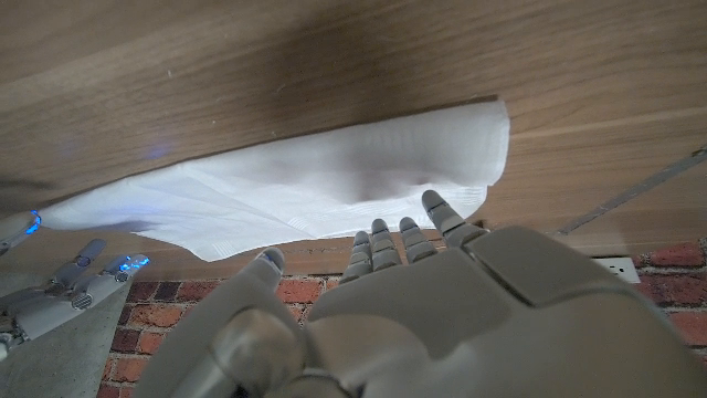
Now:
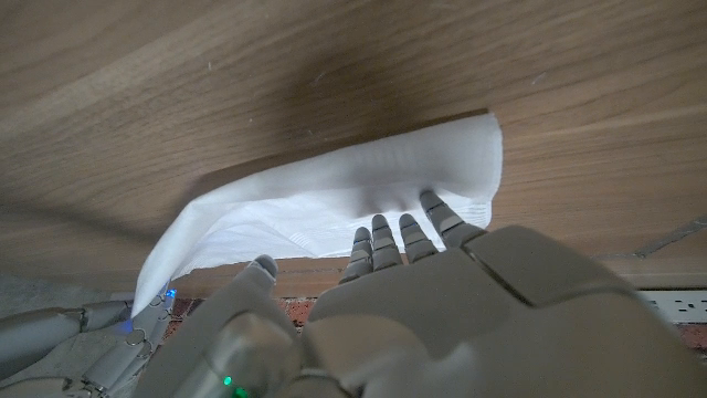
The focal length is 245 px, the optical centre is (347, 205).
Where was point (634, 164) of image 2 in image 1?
[553, 164]
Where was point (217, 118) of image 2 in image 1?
[179, 119]
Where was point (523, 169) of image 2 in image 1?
hidden
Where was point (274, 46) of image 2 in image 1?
[235, 61]
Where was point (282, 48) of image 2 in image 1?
[243, 62]
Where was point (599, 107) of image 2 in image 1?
[522, 122]
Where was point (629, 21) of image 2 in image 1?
[538, 61]
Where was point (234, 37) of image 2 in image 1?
[194, 50]
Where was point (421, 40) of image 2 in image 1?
[372, 64]
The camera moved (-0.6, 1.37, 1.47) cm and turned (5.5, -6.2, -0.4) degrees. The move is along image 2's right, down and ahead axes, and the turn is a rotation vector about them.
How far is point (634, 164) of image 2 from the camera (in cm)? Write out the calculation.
Match in image 1: (553, 164)
Lens distortion: small
Corrected for the turn = (553, 164) rotated by (-5.5, 6.2, 0.4) degrees = (600, 187)
Shift in x = 600 - 634 = -34 px
Pixels from centre = 600 - 347 = 253 px
Depth = (focal length * move right - pixels from centre * move ahead) / shift = (245 * (-0.6) - 253 * 1.47) / (-34) = (-147 - 371.91) / (-34) = -518.91 / (-34) = 15.3 cm
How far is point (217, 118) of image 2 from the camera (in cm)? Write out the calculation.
Match in image 1: (179, 119)
Lens distortion: small, but non-square pixels can throw off triangulation
Depth ~ 14.2 cm
